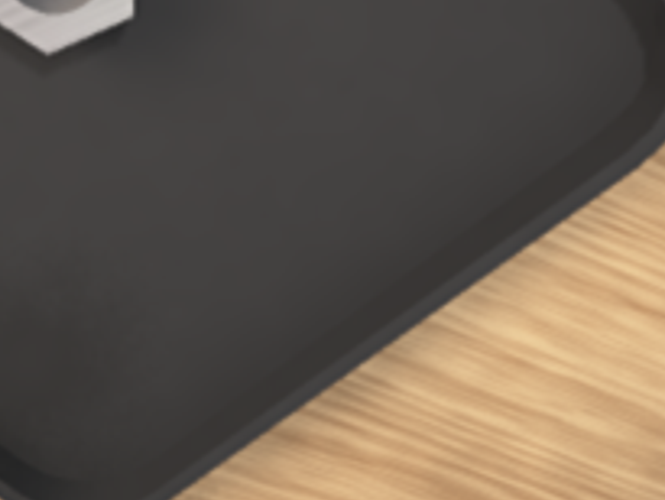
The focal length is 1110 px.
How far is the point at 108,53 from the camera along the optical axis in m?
0.236

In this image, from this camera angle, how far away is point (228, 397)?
290mm

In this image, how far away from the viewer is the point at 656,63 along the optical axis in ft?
0.843

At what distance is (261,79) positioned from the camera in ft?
0.805

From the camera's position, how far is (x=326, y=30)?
0.242m
